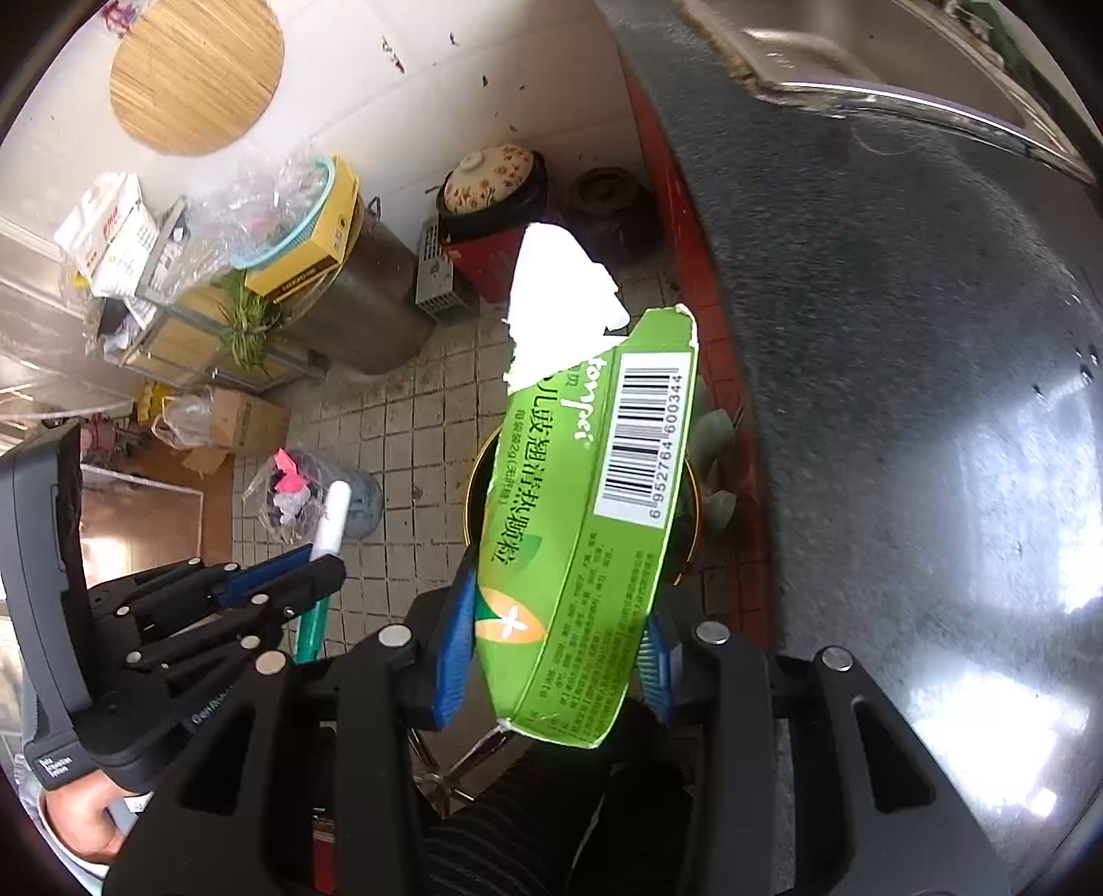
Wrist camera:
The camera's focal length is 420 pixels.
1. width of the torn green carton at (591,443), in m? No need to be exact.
roughly 0.05 m
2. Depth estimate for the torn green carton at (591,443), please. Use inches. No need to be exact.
Approximately 4 in.
